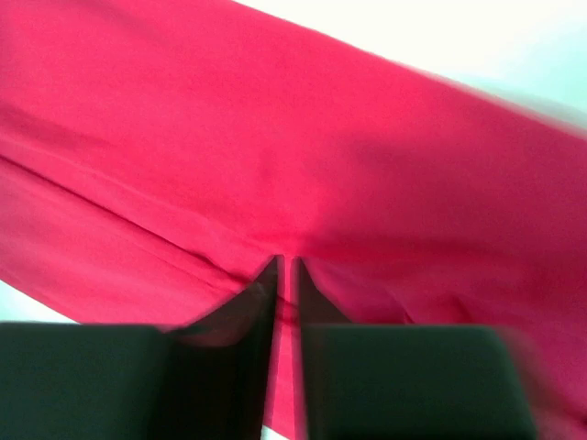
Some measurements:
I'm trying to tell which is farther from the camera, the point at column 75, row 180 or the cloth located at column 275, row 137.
That would be the point at column 75, row 180.

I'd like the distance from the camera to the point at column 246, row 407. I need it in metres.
Somewhere near 0.078m.

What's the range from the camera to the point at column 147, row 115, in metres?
Roughly 0.172m.

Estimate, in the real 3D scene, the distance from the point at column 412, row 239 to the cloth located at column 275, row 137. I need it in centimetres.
~7.3cm

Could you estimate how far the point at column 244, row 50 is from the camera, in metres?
0.145m.

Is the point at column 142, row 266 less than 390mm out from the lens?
yes

